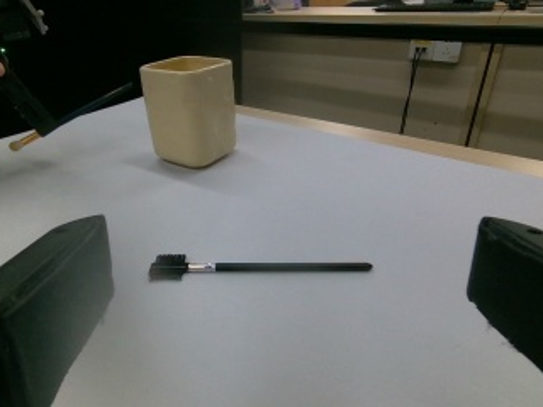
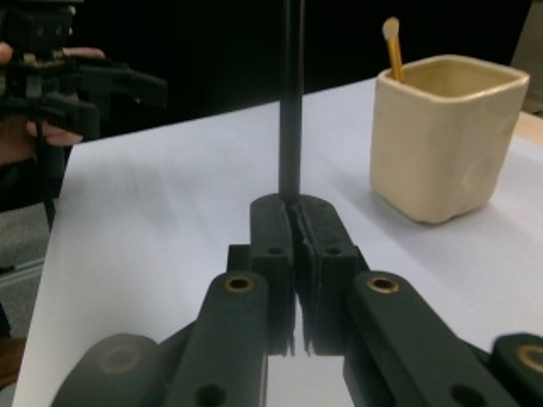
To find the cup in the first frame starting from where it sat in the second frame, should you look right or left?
left

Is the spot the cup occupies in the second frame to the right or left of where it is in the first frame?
right

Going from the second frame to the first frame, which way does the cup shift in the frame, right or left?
left

